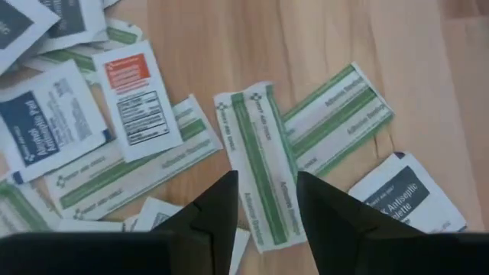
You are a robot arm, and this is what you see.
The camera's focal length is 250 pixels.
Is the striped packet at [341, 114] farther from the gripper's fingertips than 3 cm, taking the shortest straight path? Yes
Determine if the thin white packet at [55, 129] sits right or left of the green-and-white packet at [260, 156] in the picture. left
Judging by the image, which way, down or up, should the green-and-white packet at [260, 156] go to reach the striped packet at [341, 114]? up
